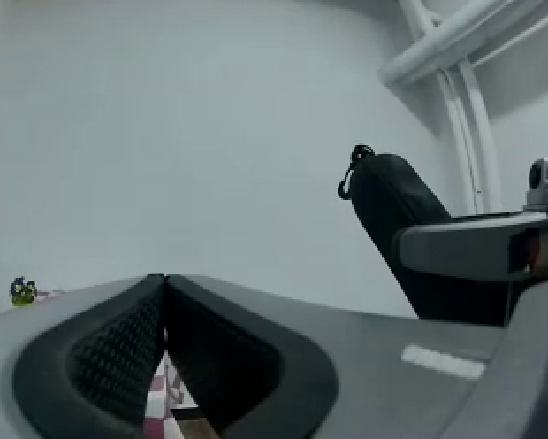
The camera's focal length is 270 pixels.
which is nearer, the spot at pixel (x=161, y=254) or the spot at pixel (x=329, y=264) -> the spot at pixel (x=161, y=254)
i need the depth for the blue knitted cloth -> I can't find the blue knitted cloth in this picture.
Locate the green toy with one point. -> (x=23, y=291)
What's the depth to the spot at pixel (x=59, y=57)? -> approx. 37.4 in
